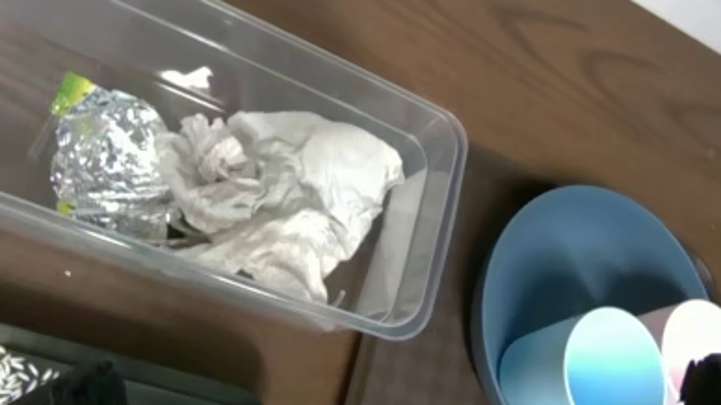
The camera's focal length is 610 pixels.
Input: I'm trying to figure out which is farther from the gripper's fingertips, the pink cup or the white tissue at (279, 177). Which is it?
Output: the pink cup
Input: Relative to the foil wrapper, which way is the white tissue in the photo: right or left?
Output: right
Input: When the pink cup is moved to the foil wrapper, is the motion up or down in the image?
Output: up
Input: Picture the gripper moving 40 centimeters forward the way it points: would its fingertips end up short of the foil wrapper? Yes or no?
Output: no
